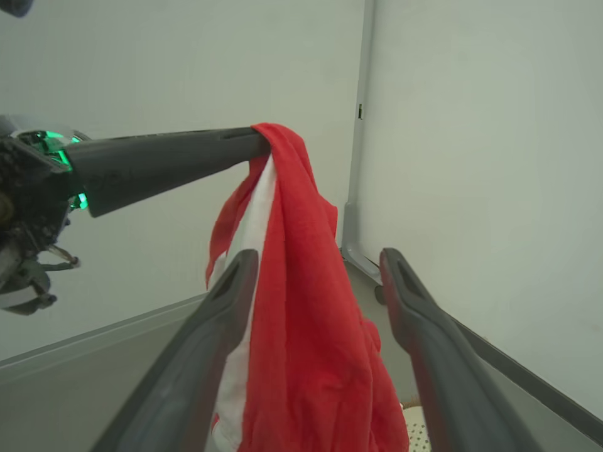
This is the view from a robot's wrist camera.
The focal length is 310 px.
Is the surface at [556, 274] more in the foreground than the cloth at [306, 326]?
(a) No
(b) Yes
a
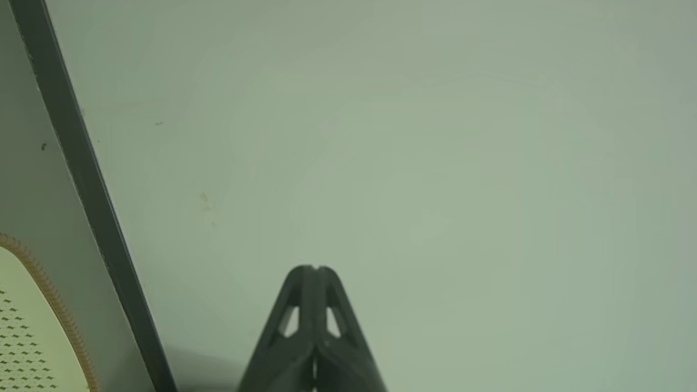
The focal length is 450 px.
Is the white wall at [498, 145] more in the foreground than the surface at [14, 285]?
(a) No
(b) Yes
a
